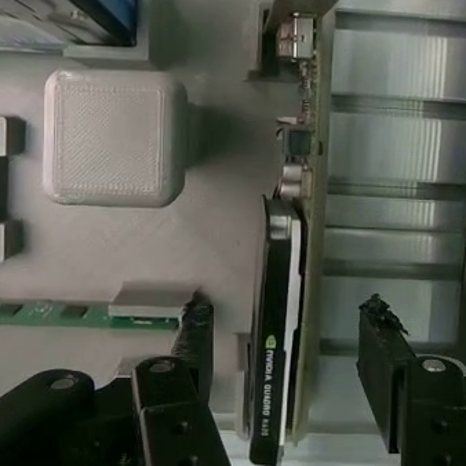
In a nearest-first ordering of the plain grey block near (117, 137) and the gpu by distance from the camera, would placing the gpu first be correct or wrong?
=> wrong
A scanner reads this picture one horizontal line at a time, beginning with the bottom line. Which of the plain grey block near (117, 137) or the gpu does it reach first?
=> the gpu
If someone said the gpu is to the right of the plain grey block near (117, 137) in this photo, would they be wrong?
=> no
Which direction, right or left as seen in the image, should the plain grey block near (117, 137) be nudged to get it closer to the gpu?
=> right
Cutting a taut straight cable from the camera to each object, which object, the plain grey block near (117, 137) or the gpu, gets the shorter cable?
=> the plain grey block
